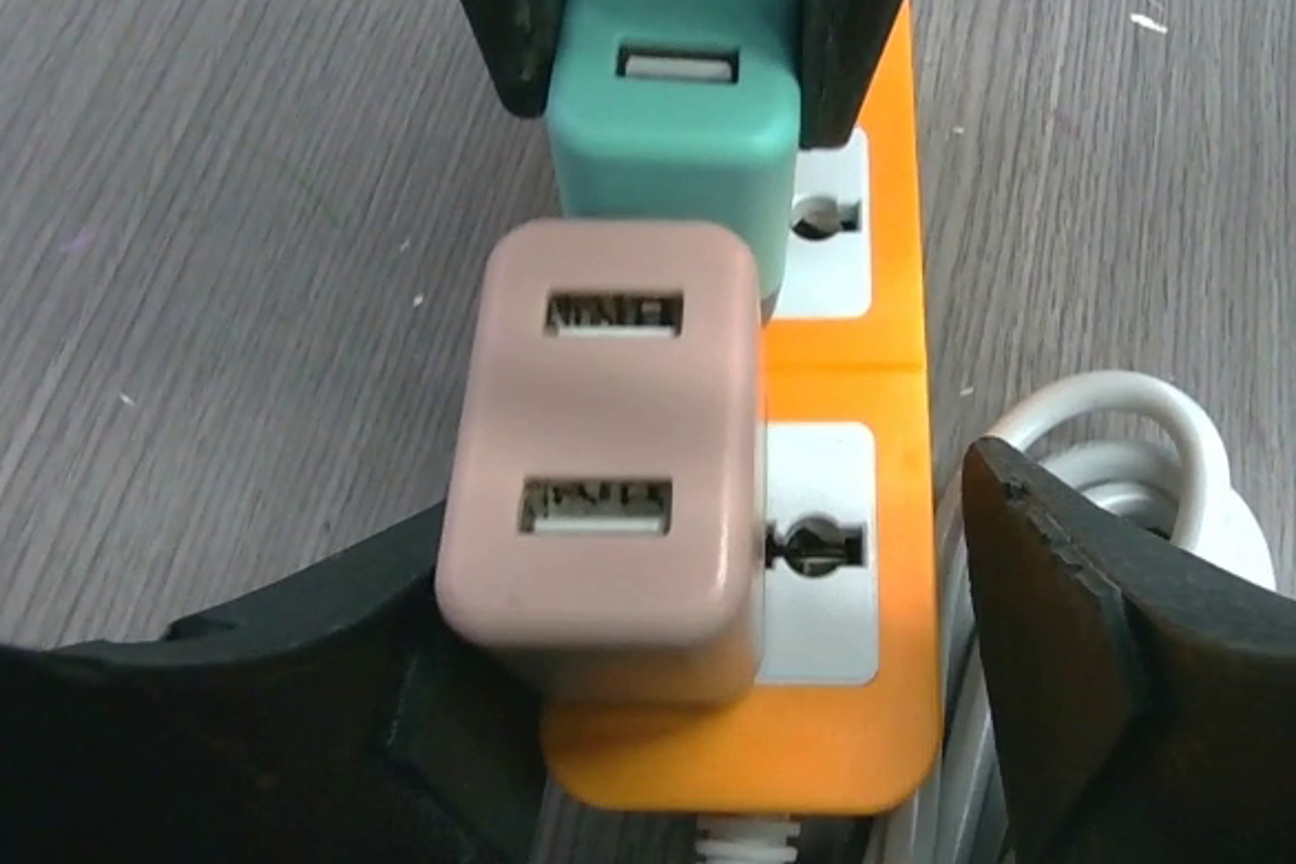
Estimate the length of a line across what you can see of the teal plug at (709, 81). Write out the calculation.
True size ≈ 2.5 cm
Edge pixels: (556, 64), (800, 92)
Size in the image = √((800 - 556)² + (92 - 64)²) = 246 px
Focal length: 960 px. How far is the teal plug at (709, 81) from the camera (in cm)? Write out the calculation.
Distance from the camera = focal length × true size / size in the image = 960 × 2.5 / 246 = 9.8 cm
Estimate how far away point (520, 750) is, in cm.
10.7
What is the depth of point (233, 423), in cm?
16.4
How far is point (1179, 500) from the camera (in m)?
0.151
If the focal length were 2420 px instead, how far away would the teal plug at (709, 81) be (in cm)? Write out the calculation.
Distance from the camera = focal length × true size / size in the image = 2420 × 2.5 / 246 = 24.6 cm
